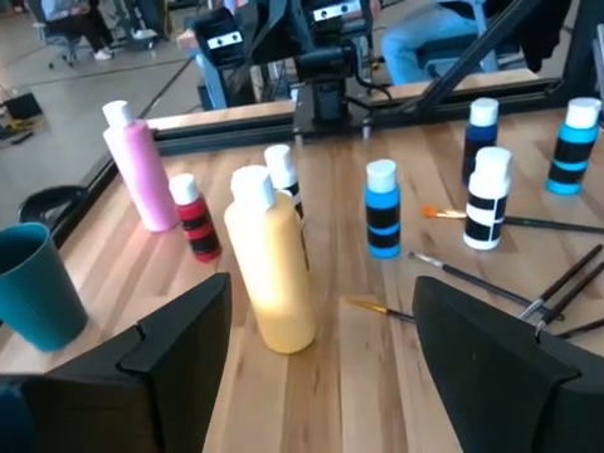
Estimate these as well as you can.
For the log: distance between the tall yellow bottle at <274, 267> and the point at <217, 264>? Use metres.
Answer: roughly 0.182 m
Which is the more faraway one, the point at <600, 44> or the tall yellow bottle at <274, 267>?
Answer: The farther one is the point at <600, 44>.
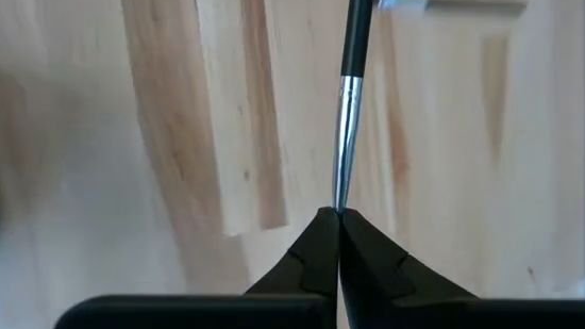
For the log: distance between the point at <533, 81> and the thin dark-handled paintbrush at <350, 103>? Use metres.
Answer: roughly 0.294 m
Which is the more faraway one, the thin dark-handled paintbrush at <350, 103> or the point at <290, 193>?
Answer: The farther one is the point at <290, 193>.
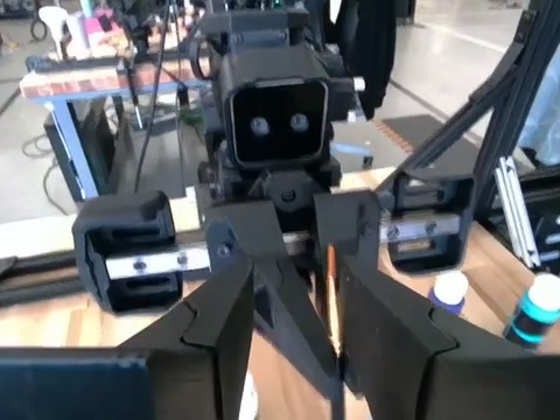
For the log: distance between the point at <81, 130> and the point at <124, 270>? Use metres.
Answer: roughly 1.501 m
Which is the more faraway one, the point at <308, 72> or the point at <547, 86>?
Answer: The farther one is the point at <547, 86>.
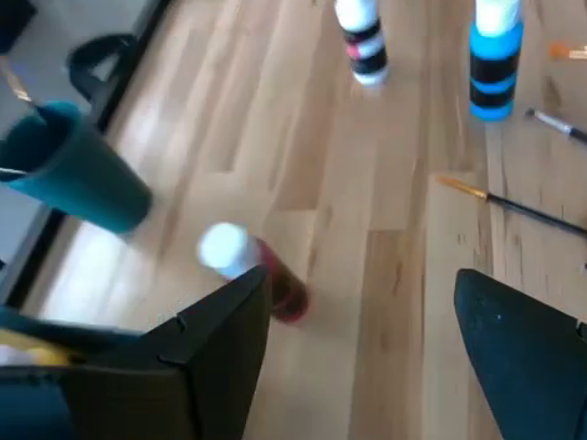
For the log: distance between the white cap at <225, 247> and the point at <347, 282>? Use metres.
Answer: roughly 0.109 m
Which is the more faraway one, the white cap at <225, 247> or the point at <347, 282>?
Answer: The farther one is the point at <347, 282>.
